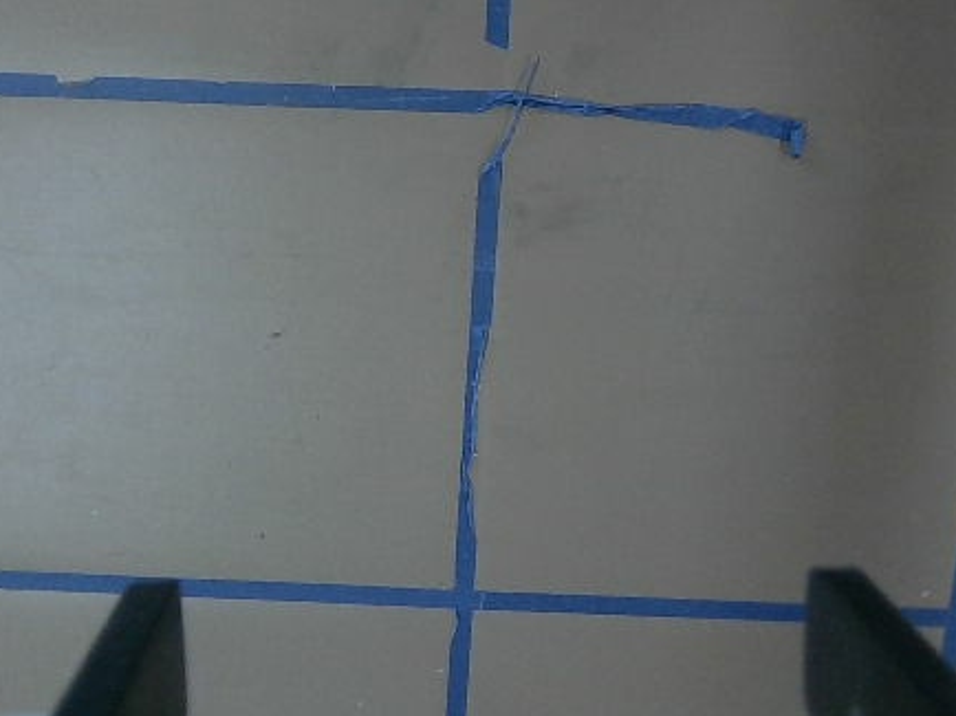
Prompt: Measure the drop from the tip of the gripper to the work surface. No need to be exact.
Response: The tips are 30 centimetres up.

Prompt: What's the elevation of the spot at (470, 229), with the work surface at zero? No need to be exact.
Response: It's 0 centimetres up.

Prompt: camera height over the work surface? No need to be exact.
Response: The camera is at 44 centimetres.

